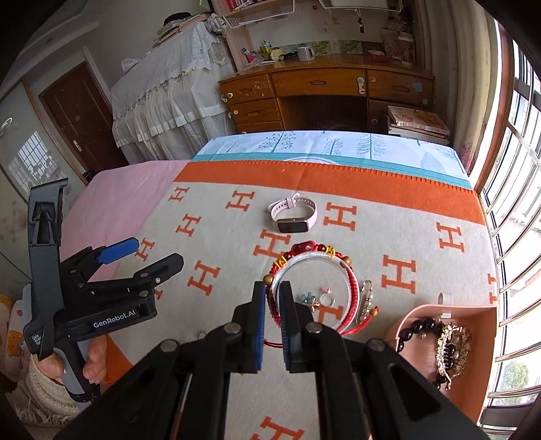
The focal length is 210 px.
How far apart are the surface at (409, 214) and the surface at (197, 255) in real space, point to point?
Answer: 33.0 cm
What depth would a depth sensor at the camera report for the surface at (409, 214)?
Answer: 25.3 cm
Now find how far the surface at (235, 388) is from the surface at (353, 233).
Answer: 24.5 cm
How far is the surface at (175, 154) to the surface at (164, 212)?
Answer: 133.8 cm
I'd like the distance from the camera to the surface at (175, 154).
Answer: 146.9 cm
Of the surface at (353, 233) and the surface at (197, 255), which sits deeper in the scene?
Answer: the surface at (197, 255)
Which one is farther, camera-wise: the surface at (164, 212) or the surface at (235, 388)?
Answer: the surface at (164, 212)
